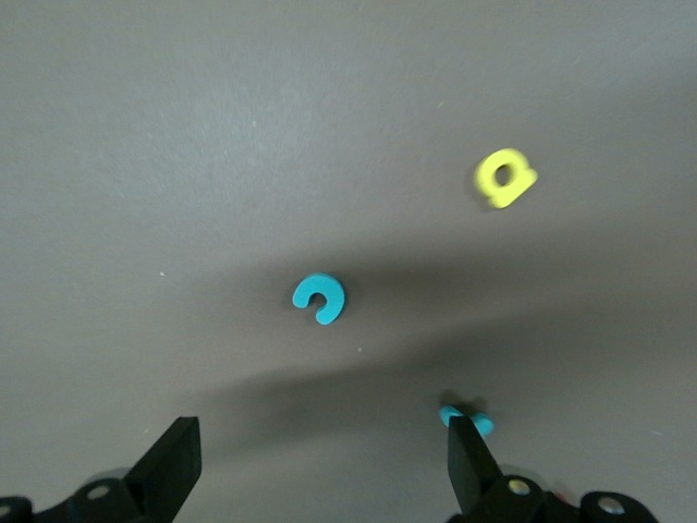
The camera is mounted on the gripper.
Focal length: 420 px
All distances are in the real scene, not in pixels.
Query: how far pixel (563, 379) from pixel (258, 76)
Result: Roughly 22.4 centimetres.
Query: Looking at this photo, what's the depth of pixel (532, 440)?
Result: Approximately 23.5 centimetres.
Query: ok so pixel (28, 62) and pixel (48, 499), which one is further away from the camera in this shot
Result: Pixel (48, 499) lies farther out.
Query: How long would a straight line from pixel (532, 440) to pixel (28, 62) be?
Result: I'd say 31.5 centimetres.
